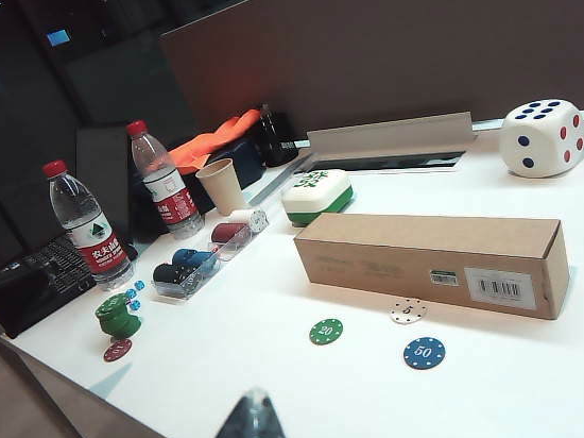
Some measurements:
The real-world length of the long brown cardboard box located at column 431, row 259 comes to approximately 0.292m.
